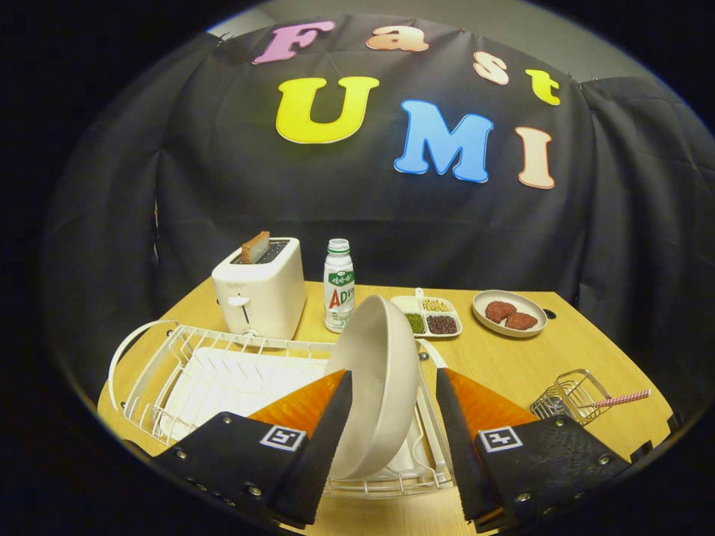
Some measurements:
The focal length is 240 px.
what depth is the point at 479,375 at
About 32.9 cm
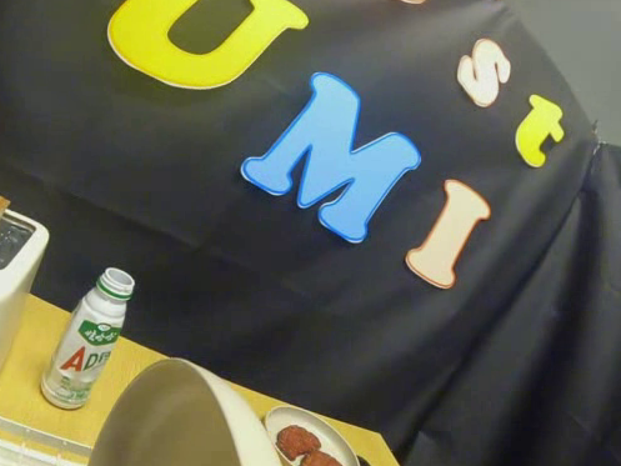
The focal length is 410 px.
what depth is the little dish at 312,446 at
About 55.6 cm
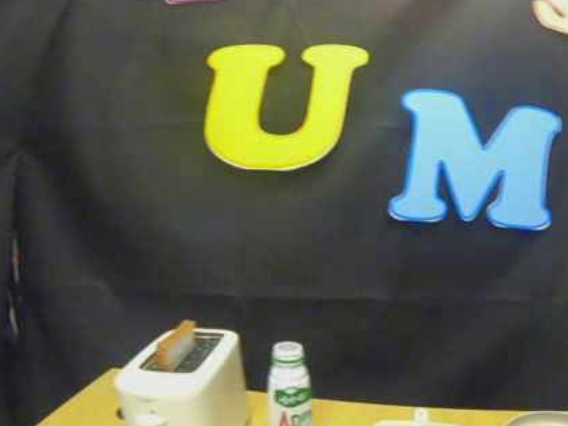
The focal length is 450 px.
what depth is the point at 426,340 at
About 80.4 cm
